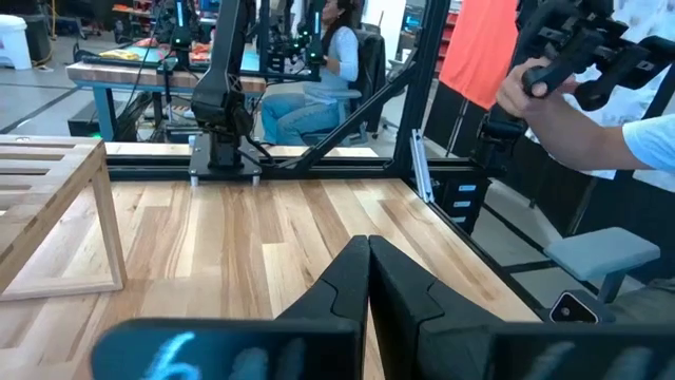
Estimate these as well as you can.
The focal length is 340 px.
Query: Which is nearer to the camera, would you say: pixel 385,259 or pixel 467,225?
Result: Pixel 385,259.
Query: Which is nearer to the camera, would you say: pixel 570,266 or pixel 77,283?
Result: Pixel 77,283.
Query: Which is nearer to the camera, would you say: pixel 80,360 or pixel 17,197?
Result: Pixel 17,197.
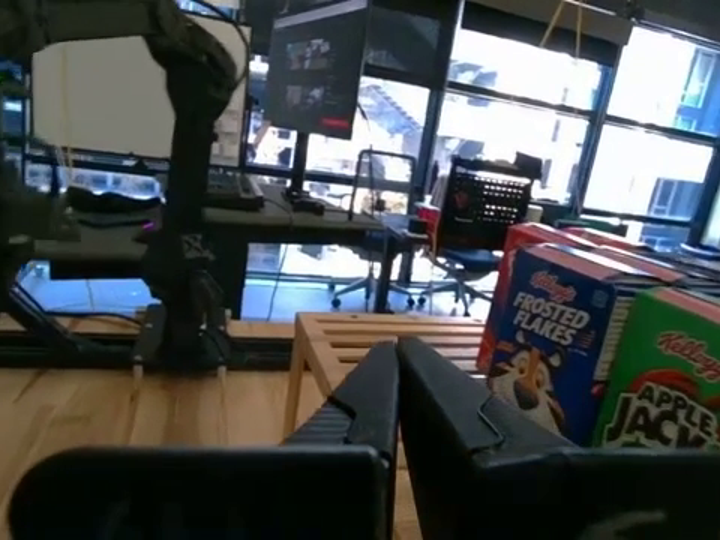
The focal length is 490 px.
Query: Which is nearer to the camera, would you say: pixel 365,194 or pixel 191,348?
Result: Pixel 191,348.
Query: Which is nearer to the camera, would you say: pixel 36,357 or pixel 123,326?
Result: Pixel 36,357.
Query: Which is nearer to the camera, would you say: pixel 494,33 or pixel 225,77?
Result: Pixel 225,77.
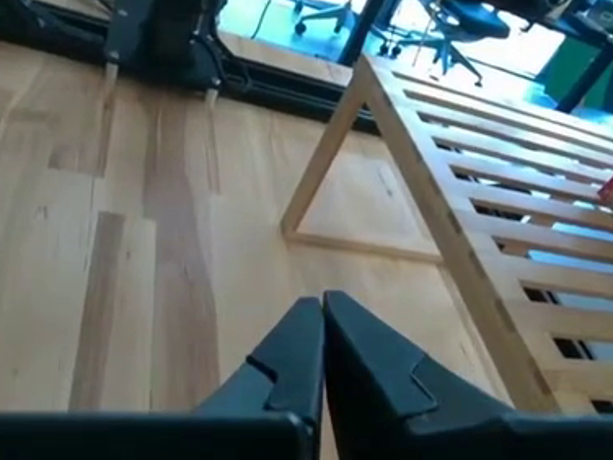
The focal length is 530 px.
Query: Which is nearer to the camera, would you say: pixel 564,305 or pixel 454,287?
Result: Pixel 564,305.
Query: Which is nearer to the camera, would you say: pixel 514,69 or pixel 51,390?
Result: Pixel 51,390.
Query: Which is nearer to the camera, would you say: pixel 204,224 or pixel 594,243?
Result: Pixel 594,243.
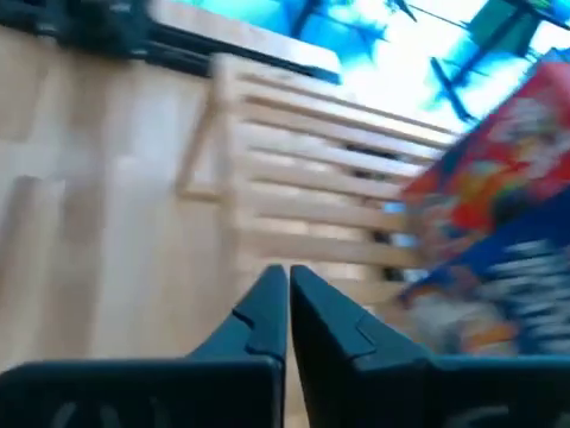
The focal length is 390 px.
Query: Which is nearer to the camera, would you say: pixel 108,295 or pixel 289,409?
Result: Pixel 289,409.
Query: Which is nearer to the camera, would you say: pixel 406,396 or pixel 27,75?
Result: Pixel 406,396.
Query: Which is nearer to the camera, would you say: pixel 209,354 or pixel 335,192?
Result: Pixel 209,354.
